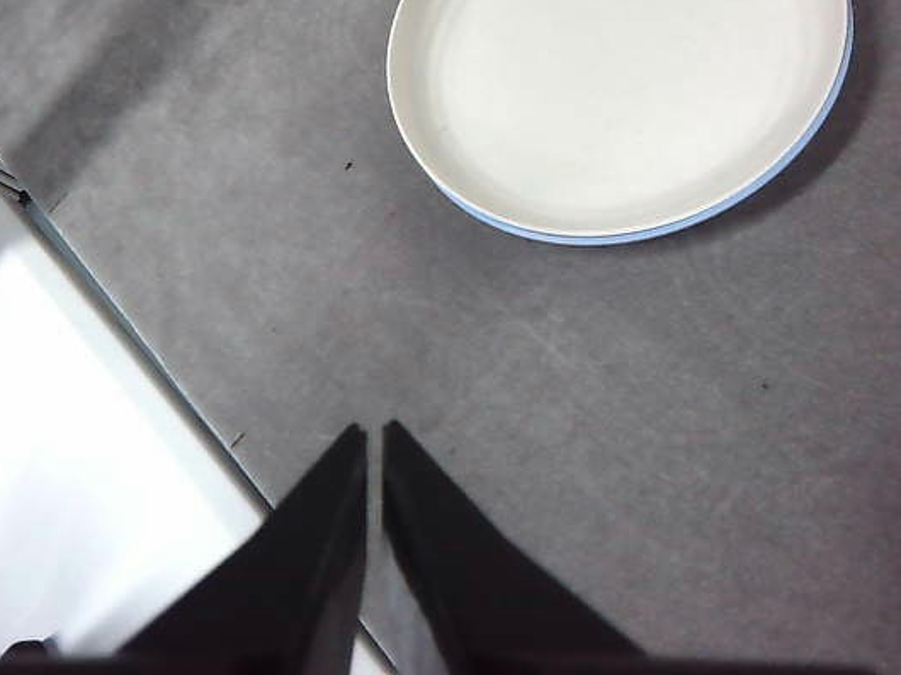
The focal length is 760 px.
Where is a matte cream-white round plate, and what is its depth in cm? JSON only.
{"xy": [619, 41], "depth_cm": 37.5}
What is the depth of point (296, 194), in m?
0.431
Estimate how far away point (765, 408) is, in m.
0.300
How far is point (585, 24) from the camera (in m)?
0.385
